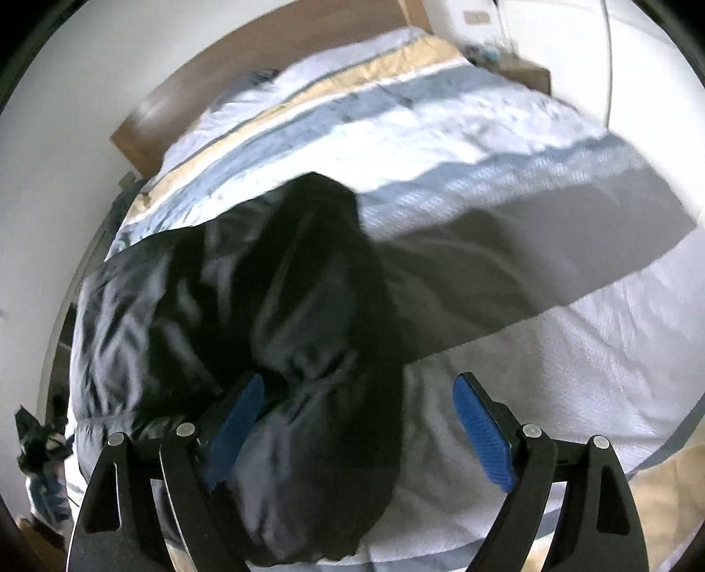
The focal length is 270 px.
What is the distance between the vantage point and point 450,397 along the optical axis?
21.3cm

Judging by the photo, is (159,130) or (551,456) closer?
(551,456)

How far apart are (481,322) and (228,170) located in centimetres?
80.0

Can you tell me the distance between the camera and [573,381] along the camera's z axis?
17.4 centimetres

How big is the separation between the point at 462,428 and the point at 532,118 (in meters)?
0.568

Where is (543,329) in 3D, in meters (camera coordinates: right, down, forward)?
(0.171, 0.028, 0.206)

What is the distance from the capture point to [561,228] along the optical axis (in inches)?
9.56

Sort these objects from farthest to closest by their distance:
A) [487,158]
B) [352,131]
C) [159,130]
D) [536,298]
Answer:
[159,130] → [352,131] → [487,158] → [536,298]

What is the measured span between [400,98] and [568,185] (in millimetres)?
524

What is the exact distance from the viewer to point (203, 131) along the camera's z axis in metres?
0.918

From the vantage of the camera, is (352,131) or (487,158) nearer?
(487,158)

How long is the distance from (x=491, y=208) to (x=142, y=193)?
1.559 metres

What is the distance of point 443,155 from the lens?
37.2 cm

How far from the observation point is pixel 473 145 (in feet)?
1.194

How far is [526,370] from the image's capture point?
0.198 meters

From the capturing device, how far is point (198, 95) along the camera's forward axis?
3.062 feet

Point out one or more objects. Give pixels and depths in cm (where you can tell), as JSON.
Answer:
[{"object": "jacket", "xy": [247, 299]}, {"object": "bare bed cover", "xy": [573, 352], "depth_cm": 18.5}]

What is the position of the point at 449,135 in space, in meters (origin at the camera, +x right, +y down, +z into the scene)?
(0.162, -0.293, 0.400)
